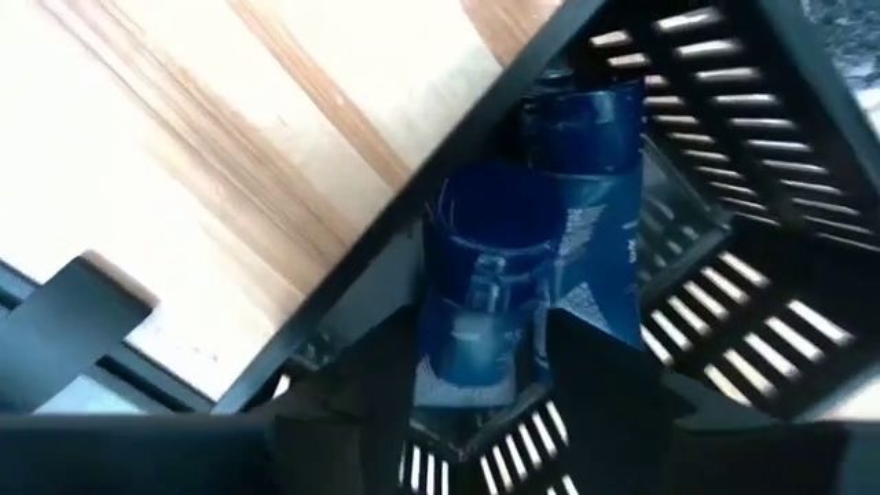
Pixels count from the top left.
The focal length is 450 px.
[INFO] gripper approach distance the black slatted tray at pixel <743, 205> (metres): 0.029
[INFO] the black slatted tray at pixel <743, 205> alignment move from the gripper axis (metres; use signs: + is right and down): (+0.077, -0.023)
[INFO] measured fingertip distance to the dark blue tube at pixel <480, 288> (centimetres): 1.9
